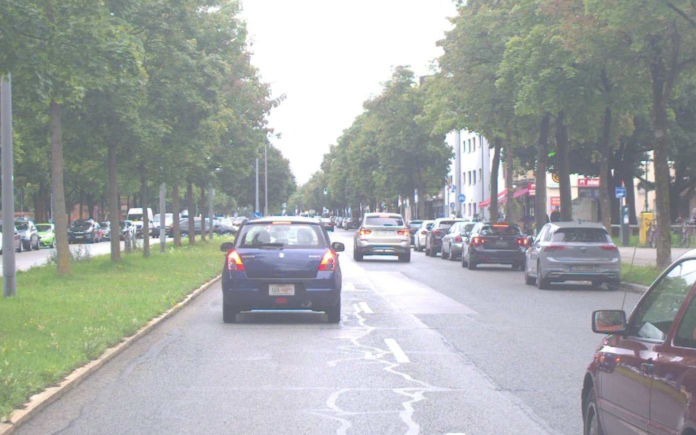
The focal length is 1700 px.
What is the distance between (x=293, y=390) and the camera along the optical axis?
14.7m

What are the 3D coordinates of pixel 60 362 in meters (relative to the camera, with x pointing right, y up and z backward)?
(-2.50, -1.25, -14.78)

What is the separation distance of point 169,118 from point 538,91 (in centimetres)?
1151

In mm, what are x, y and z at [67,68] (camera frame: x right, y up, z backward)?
(-3838, 2017, -23296)

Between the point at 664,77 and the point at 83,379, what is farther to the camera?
the point at 664,77

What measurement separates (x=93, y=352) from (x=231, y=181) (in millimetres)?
52882

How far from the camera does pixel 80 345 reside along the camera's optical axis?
1686cm

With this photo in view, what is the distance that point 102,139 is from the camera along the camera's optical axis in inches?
1533

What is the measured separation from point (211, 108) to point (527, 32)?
12987 millimetres

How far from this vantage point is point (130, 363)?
17.1m

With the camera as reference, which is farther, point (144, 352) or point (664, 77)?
point (664, 77)

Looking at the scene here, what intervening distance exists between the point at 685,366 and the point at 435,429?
436 cm

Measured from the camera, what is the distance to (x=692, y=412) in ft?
24.5

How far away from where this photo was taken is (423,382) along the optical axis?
1506 centimetres

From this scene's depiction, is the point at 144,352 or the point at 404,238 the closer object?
the point at 144,352

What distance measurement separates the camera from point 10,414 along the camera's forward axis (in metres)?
11.5

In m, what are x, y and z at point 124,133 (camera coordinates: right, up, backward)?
(-5.00, 1.87, -38.08)

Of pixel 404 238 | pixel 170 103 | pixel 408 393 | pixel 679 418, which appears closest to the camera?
pixel 679 418

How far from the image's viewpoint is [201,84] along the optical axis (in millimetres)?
40300

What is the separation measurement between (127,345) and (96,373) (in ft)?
9.50

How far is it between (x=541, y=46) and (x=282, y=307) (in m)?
22.0

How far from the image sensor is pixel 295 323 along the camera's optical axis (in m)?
23.5

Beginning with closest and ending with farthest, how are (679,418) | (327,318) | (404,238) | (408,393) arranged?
(679,418)
(408,393)
(327,318)
(404,238)
